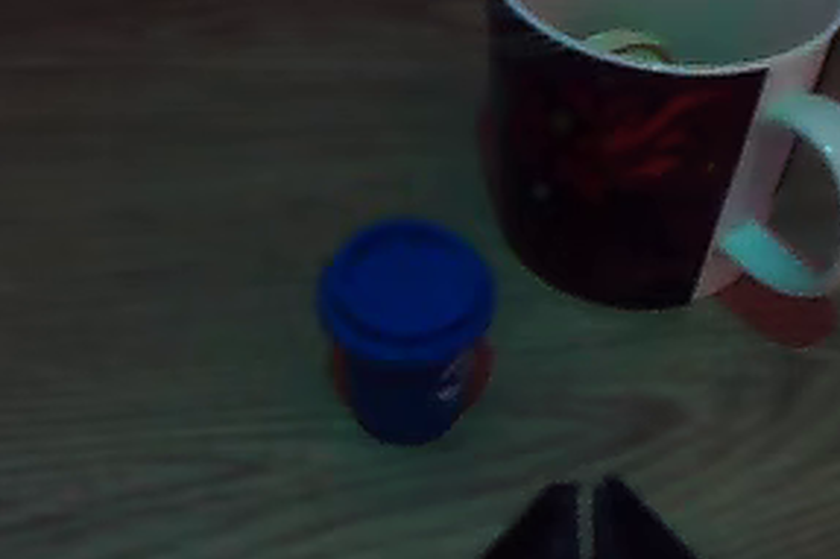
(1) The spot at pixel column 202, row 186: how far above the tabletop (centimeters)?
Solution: 0cm
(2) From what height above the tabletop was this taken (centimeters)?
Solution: 24cm
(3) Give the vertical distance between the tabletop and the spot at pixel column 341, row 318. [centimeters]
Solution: 4cm
